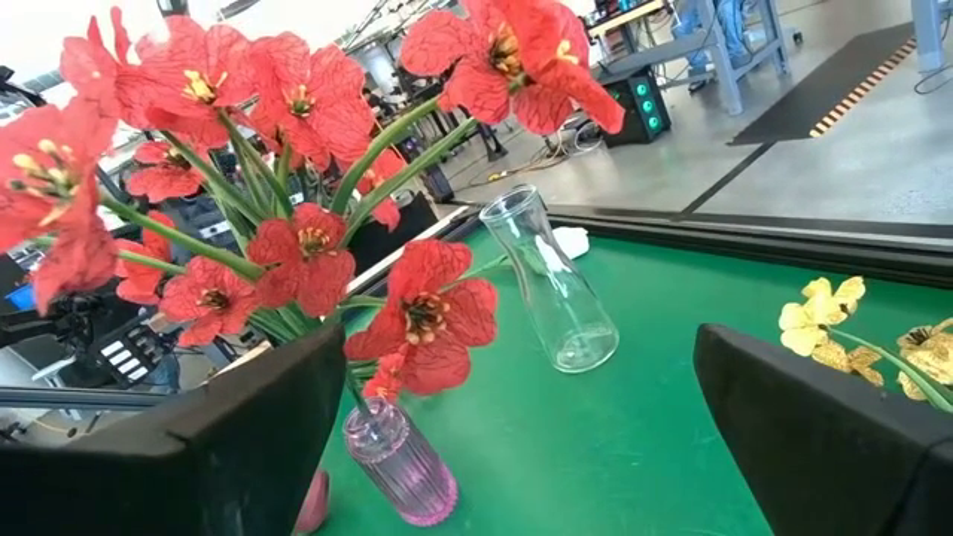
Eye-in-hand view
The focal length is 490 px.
- TCP lateral offset to the stem near [931, 387] (m; use signs: + is right): 0.188
- fingertip plane to the stem near [931, 387] (m): 0.081
- wrist cam up-down from the gripper's centerline to the stem near [931, 387] (m; positive means down): 0.068
